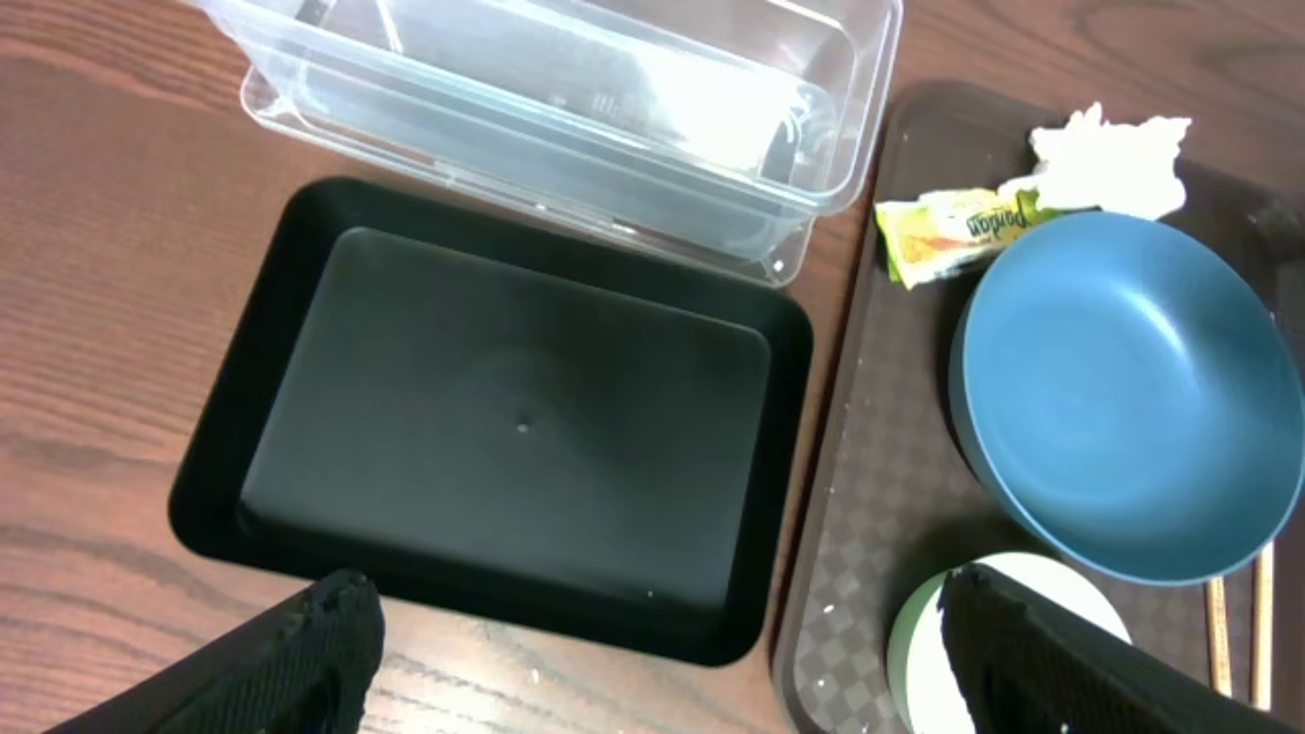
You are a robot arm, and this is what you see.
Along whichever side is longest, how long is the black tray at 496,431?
About 277 millimetres.
